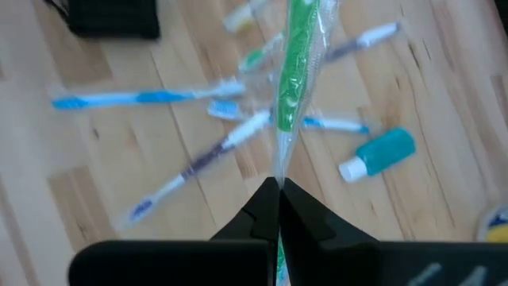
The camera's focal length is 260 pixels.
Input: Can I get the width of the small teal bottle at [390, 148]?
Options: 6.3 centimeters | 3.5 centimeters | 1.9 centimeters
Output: 3.5 centimeters
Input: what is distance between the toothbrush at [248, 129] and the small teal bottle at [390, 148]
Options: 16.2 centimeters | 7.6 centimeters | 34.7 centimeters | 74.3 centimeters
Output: 16.2 centimeters
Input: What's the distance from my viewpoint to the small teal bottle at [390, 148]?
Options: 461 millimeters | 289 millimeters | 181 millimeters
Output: 289 millimeters
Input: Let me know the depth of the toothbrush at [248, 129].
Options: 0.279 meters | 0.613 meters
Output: 0.279 meters
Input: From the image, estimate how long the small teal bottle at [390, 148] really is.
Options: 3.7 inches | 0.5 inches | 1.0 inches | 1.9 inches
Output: 3.7 inches
